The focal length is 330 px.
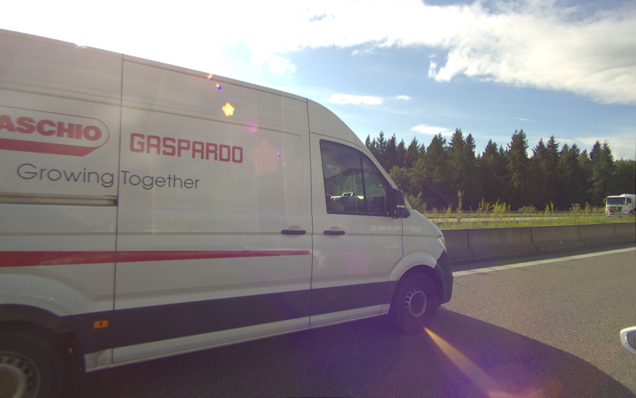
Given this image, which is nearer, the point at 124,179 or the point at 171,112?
the point at 124,179

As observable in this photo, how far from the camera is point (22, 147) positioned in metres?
2.07

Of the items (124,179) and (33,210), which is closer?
(33,210)

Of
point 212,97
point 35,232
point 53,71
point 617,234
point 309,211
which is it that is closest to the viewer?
point 35,232

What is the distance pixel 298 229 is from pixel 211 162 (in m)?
0.96

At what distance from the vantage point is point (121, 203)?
7.62 feet

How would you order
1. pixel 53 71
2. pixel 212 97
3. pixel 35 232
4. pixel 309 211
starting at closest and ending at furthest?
pixel 35 232, pixel 53 71, pixel 212 97, pixel 309 211

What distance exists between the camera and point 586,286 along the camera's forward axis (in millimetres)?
6144

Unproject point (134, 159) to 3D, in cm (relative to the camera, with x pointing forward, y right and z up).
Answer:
(241, -138, 30)

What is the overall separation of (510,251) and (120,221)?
1131 centimetres

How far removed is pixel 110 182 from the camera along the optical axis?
2.33 metres

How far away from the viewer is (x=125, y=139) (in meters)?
2.38

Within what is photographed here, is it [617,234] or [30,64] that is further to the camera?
[617,234]

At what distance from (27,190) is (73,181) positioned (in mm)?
239

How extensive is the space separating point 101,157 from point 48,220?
20.1 inches

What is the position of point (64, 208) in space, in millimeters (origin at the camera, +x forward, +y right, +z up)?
(2163, -1697, -46)

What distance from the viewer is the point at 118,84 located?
94.2 inches

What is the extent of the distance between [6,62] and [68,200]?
90cm

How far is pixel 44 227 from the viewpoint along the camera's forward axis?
6.79 feet

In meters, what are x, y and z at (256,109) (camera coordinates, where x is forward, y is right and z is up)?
(2.95, -0.58, 0.80)

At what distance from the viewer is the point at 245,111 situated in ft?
9.44

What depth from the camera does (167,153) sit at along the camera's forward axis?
252 cm

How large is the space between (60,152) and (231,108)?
1.25m
